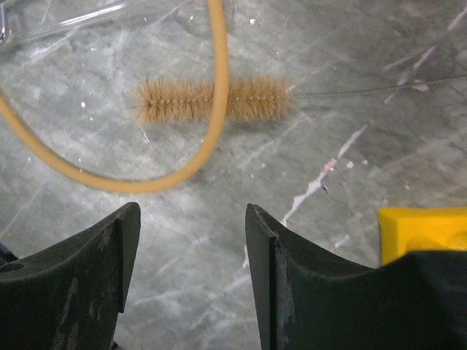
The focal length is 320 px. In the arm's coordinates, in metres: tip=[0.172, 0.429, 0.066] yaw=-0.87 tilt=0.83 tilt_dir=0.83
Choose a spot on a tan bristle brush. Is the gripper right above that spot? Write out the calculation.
Tan bristle brush: at (176, 101)
Spot straight below the gripper: (207, 198)
Offset right in the picture ≈ -0.020 m
Offset up in the picture ≈ 0.061 m
Picture right, in the arm's axes = (cos(yaw), sin(yaw)) = (cos(-0.87), sin(-0.87)) = (0.645, -0.764)
Picture up, in the arm's axes = (-sin(yaw), cos(yaw)) = (0.764, 0.645)
Move = offset right × picture right + offset up × picture up = -0.020 × (0.645, -0.764) + 0.061 × (0.764, 0.645) = (0.034, 0.055) m
Target = tip + move = (0.172, 0.429) + (0.034, 0.055) = (0.206, 0.484) m
Distance to move = √(0.034² + 0.055²) = 0.065 m
Lined up (within 0.02 m)? 0.065 ≥ 0.02, so no
